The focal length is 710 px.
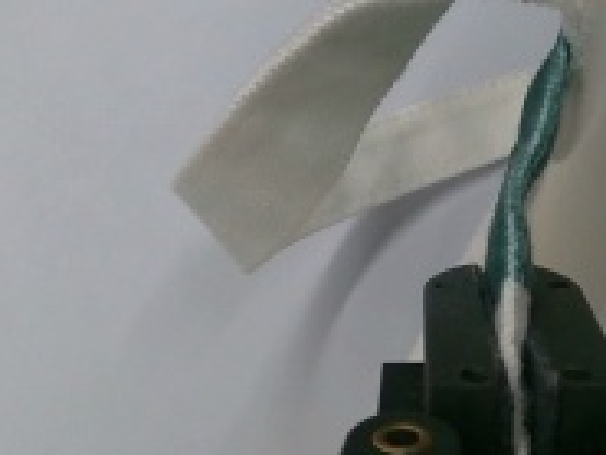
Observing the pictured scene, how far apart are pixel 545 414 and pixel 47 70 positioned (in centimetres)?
27.0

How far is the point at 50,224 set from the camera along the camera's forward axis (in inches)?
10.53

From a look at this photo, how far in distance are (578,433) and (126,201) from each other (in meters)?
0.208

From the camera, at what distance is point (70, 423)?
22.9 centimetres

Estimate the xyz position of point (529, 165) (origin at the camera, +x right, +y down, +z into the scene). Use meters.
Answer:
(0.032, -0.009, 0.097)

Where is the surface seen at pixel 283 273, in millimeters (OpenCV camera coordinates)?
(-5, 14, 222)

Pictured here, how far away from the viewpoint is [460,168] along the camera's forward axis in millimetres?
212

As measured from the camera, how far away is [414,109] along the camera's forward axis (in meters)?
0.218

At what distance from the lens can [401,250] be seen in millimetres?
210

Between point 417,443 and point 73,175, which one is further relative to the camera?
point 73,175

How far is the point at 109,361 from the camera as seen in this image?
233 mm

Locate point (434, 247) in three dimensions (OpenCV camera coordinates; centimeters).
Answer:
(3.9, 0.6, 20.7)

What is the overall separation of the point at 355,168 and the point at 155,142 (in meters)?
0.083

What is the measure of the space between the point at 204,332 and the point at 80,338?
4.5 cm

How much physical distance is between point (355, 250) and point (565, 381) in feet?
0.469

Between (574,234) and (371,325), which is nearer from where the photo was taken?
(574,234)

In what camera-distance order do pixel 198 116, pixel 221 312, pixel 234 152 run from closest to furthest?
pixel 234 152 < pixel 221 312 < pixel 198 116

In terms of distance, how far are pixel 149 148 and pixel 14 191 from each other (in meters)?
0.055

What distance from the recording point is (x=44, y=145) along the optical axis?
285 millimetres

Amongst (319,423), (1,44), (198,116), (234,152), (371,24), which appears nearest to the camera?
(371,24)

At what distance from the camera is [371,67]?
0.144m

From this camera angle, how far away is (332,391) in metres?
0.200
